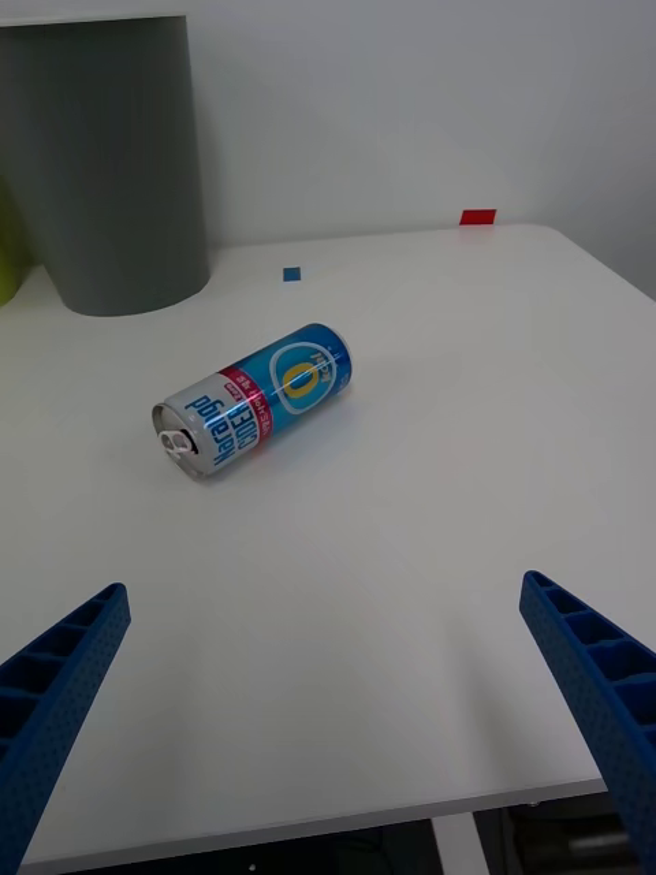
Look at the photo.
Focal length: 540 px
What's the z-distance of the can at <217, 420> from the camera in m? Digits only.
0.309
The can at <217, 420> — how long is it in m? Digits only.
0.138
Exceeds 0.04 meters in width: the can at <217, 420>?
yes
